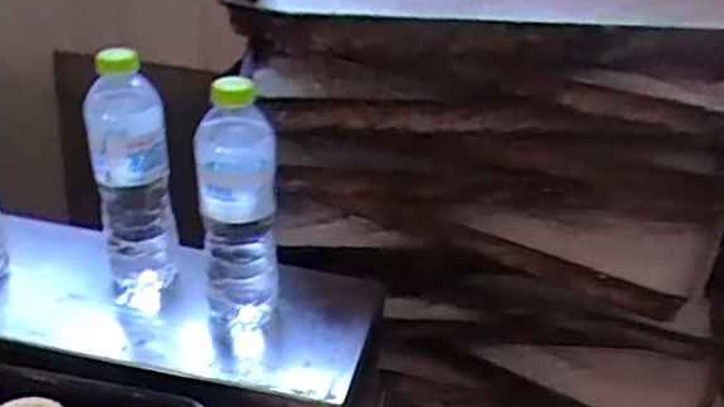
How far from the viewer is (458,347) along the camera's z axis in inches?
36.28

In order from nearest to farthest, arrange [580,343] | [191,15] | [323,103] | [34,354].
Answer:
[34,354]
[323,103]
[580,343]
[191,15]

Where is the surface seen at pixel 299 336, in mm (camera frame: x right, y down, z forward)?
(-58, 122, 691)

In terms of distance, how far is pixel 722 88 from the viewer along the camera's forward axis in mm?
798

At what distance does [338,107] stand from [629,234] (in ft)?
1.25

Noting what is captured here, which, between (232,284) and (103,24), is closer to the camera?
(232,284)

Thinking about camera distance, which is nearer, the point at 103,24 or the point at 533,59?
the point at 533,59

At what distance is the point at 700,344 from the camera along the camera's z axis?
2.726 ft

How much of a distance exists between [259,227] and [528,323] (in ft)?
1.36

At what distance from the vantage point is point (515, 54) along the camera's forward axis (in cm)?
72.4

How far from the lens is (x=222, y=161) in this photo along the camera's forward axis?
59.9 centimetres

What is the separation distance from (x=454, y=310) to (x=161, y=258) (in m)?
0.36

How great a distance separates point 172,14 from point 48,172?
2.064 feet

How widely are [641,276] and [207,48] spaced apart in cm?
78.5

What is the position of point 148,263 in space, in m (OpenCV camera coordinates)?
(-0.208, 0.058, 0.740)

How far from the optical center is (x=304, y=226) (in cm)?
90.3

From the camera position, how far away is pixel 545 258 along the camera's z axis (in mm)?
792

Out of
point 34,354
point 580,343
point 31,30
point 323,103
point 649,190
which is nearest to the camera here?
point 34,354

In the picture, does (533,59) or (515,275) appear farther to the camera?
(515,275)

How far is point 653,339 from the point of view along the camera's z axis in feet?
2.76

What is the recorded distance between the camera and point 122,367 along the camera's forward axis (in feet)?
2.12

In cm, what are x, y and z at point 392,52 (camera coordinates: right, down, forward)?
(3.0, -14.8, 73.1)

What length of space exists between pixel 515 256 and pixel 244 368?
1.054 feet
